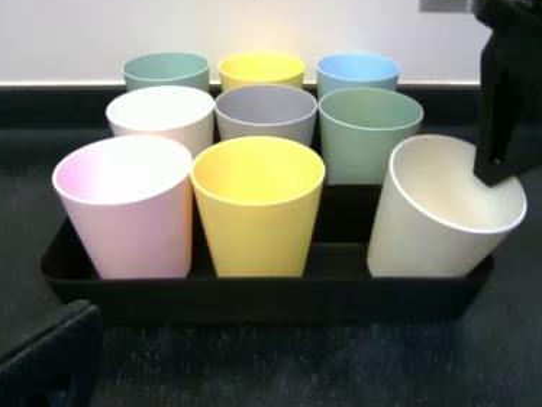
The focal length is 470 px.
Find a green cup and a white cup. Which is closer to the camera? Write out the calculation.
Green cup: at (371, 116), depth ≈ 36.8 cm
White cup: at (432, 178), depth ≈ 28.7 cm
Depths: 28.7 < 36.8
Closer: white cup
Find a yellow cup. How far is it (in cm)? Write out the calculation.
Position in the image: (258, 173)
Edge pixels: (257, 136), (257, 275)
Span in the image = 275 - 136 = 139 px
Actual span ≈ 8.6 cm
Distance from the camera = focal length · actual span / span in the image = 470 · 8.6 / 139 = 29.1 cm
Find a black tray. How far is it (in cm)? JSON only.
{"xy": [335, 296], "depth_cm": 27.1}
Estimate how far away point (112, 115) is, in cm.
33.2
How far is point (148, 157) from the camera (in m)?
0.294
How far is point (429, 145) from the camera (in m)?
0.281
